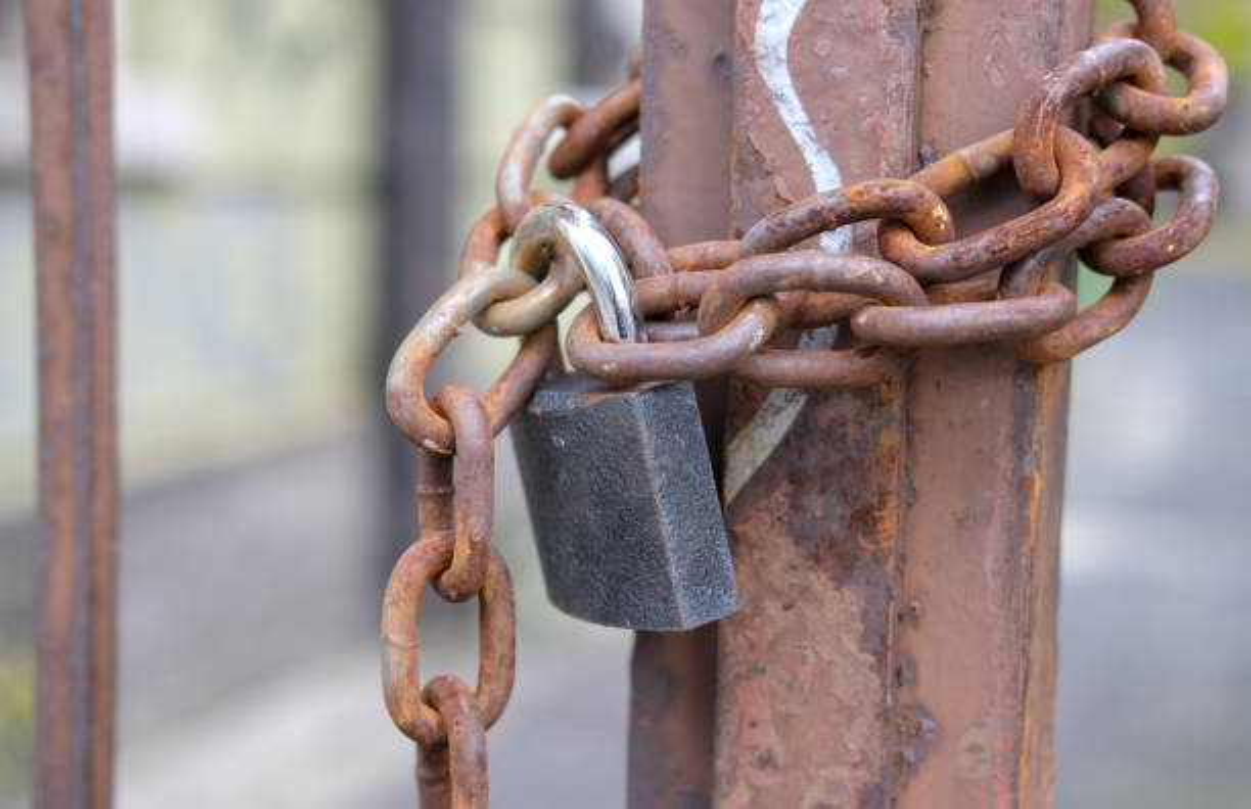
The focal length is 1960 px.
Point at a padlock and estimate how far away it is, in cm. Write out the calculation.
Location: (622, 470)
Edges: (561, 205), (655, 630)
Span in pixels = √((655 − 561)² + (630 − 205)²) = 435 px
Physical span ≈ 8.2 cm
Depth = focal length × physical span / span in pixels = 1960 × 8.2 / 435 = 36.9 cm
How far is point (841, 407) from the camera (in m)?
0.37
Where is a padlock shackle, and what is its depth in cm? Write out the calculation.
Location: (589, 260)
Edges: (530, 209), (646, 340)
Span in pixels = √((646 − 530)² + (340 − 209)²) = 175 px
Physical span ≈ 3.3 cm
Depth = focal length × physical span / span in pixels = 1960 × 3.3 / 175 = 37.0 cm
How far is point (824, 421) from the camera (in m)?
0.38
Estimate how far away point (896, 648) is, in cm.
38.3
